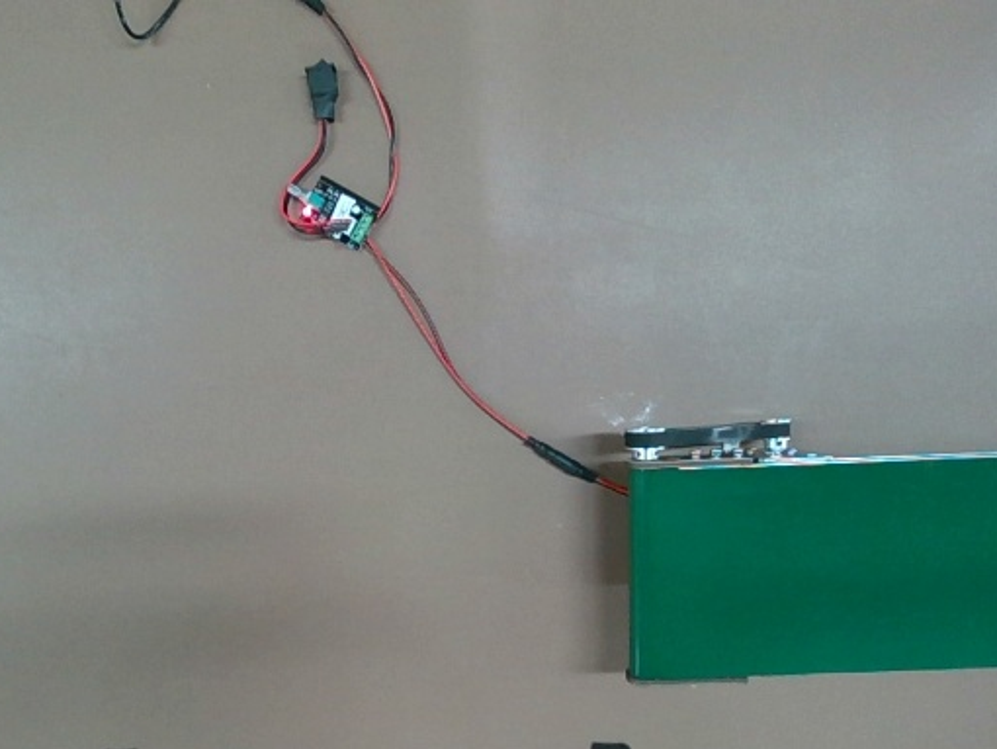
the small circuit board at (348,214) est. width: 1.3 inches.
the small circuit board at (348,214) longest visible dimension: 2.0 inches.
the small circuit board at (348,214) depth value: 21.4 inches.
